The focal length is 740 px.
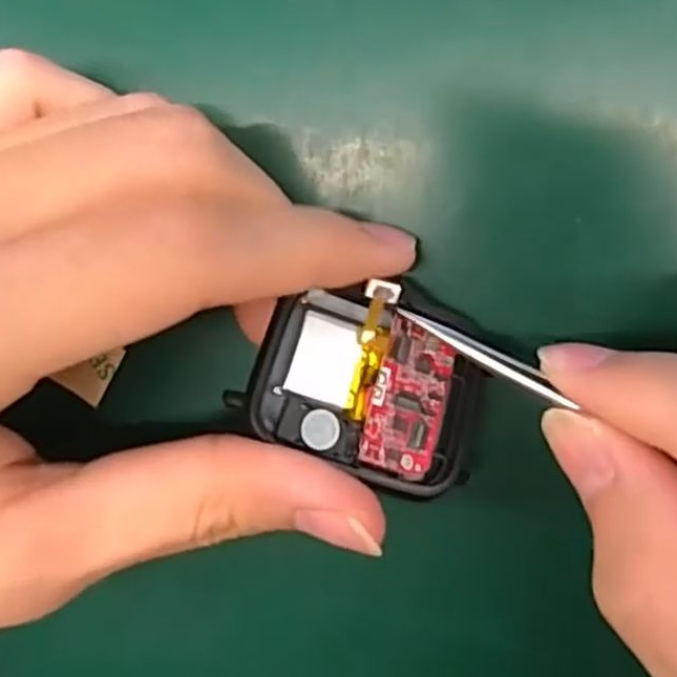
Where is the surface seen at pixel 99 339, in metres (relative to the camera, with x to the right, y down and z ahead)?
(-0.035, -0.001, 0.112)

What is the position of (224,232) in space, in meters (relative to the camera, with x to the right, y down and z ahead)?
(-0.018, -0.018, 0.119)

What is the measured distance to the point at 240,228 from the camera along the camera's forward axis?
12.2 cm

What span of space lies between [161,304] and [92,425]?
72 millimetres

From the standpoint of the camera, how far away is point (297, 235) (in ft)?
0.42

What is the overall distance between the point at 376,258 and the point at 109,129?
2.09 inches

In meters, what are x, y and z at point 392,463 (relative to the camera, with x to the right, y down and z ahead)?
(0.010, 0.022, 0.147)

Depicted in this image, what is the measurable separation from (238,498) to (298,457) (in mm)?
12

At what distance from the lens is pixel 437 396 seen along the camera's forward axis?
15.2 cm

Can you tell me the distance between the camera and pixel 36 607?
0.448 feet

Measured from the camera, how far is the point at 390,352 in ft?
0.49

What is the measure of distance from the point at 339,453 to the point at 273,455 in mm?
15

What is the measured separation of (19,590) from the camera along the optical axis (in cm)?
13.5

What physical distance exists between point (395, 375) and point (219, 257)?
0.158 ft

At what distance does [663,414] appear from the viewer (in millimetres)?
116

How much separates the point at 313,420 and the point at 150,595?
0.241 ft

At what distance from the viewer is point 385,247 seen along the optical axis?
142 millimetres

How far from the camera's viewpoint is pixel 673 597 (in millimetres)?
113
